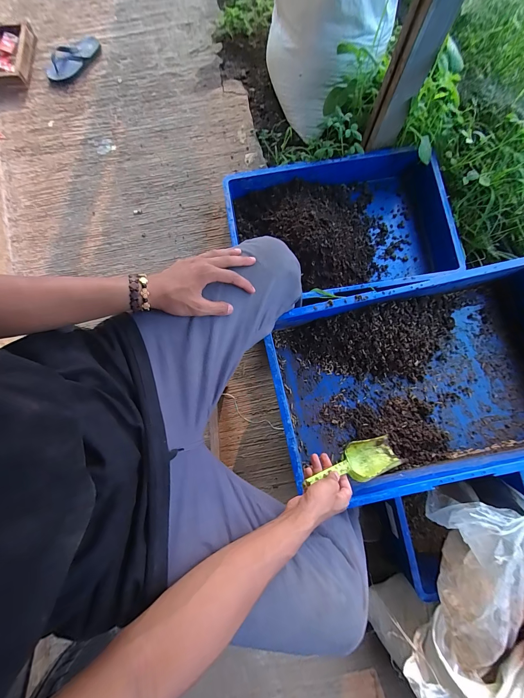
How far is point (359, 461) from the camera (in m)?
0.543
